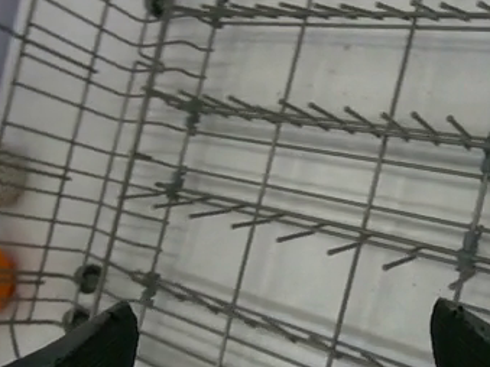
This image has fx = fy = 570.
gripper advance to level with the rack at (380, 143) = 0.301 metres
lateral gap from the fingertips to the rack = 0.081 metres right
